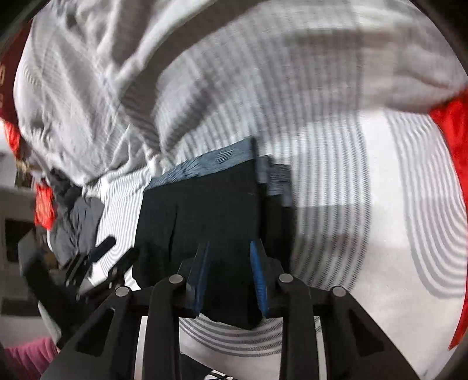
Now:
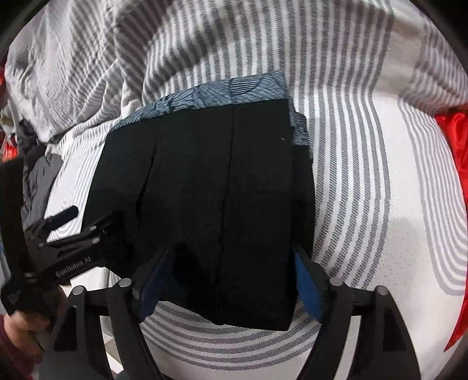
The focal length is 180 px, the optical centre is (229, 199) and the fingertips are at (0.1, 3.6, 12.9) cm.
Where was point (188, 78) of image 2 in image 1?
[196, 137]
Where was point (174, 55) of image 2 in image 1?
[178, 123]
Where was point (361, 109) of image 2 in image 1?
[345, 135]
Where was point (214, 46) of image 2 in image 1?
[207, 110]
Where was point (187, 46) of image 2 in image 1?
[186, 115]
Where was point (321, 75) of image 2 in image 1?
[304, 115]
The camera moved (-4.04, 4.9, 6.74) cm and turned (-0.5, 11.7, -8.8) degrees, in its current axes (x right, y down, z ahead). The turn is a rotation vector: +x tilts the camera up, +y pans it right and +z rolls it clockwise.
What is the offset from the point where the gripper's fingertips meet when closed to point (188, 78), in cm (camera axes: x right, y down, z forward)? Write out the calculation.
In image 1: (196, 137)
Lens distortion: too large to triangulate
Estimated depth ≈ 20.3 cm
Right of the camera ≈ -5.7 cm
Down from the camera ≈ -16.6 cm
From the fingertips = (right, down, depth) - fingertips = (-5.7, -16.6, 20.3) - (0.1, 3.6, 12.9) = (-5.8, -20.2, 7.4) cm
Between the fingers? no
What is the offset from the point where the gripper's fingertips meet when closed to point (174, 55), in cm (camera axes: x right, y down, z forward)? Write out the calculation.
In image 1: (178, 123)
Lens distortion: too large to triangulate
Estimated depth ≈ 17.1 cm
Right of the camera ≈ -7.2 cm
Down from the camera ≈ -18.7 cm
From the fingertips = (right, down, depth) - fingertips = (-7.2, -18.7, 17.1) - (0.1, 3.6, 12.9) = (-7.3, -22.3, 4.2) cm
Between the fingers? no
